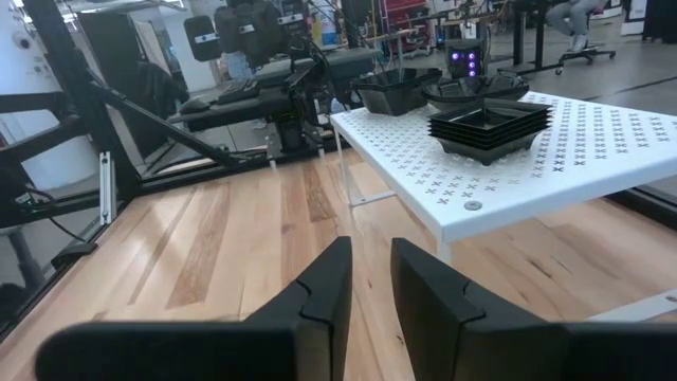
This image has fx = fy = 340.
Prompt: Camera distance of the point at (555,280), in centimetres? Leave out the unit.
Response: 31

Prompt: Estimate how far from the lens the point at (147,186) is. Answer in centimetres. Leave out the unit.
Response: 74

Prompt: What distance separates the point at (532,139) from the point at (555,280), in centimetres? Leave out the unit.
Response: 15

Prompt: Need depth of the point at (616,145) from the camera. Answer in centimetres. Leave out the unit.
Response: 23

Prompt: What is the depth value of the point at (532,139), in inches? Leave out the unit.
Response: 10

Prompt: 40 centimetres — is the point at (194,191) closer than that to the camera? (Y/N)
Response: N

